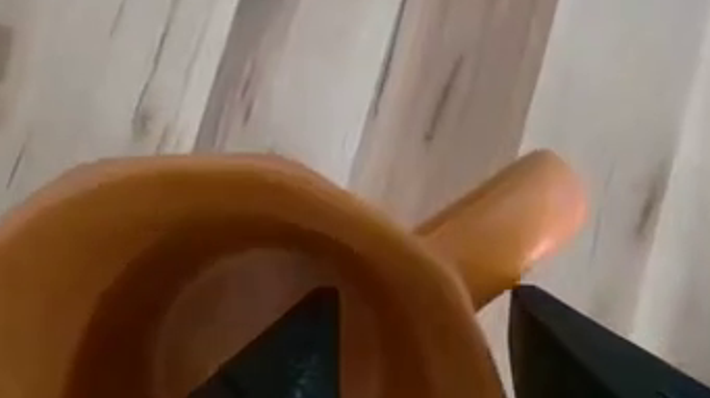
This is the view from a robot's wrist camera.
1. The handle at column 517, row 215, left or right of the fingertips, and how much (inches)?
Right: 0.6 inches
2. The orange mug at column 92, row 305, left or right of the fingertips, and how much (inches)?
Left: 2.4 inches
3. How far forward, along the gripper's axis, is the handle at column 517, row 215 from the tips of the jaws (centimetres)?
0.7 centimetres
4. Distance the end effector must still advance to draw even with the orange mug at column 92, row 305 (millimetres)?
11 millimetres
